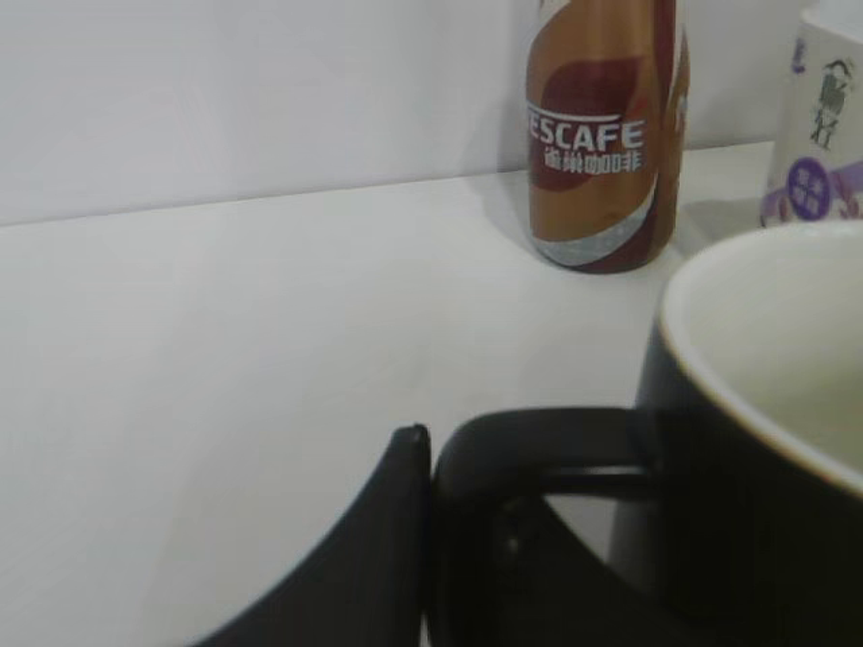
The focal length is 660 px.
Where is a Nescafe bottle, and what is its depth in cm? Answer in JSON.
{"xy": [610, 59], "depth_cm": 21.1}
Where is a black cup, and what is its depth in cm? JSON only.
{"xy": [732, 465], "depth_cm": 7.2}
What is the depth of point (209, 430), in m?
0.210
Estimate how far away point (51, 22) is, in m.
0.290
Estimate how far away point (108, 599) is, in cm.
16.5
